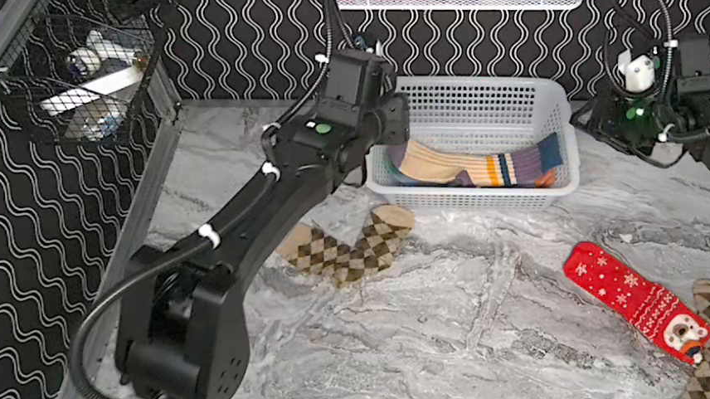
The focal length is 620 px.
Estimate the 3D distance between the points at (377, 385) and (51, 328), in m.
0.473
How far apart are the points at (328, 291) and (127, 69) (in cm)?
43.2
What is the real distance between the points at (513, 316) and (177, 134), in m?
0.727
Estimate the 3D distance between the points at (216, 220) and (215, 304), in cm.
9.3
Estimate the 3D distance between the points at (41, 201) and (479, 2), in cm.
68.8
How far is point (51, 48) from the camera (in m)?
0.889
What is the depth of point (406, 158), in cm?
110.4
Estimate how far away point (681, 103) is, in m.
0.664
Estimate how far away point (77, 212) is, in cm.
96.3
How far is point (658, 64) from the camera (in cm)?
72.5
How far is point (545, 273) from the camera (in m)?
1.000
